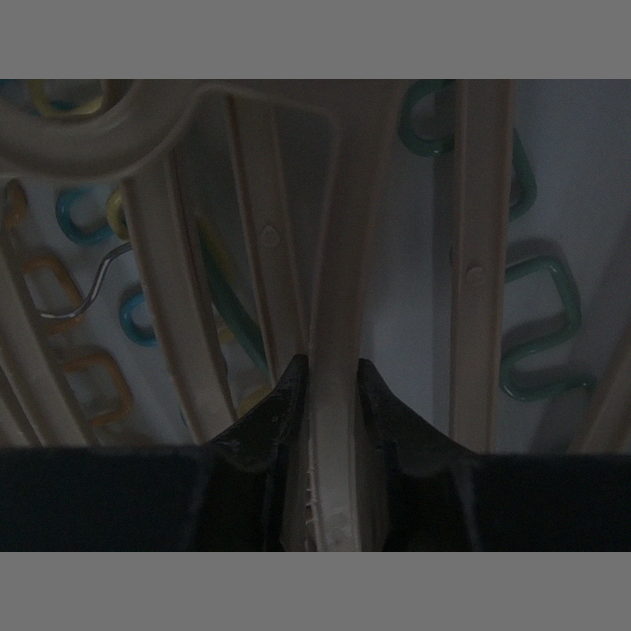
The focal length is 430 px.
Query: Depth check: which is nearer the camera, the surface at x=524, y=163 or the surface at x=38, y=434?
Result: The surface at x=524, y=163
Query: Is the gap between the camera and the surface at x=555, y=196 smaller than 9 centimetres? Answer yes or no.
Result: No
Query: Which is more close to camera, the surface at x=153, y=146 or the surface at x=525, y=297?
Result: The surface at x=153, y=146
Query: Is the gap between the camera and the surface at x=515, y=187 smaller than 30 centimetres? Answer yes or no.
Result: Yes
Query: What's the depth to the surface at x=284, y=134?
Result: 14.3 centimetres
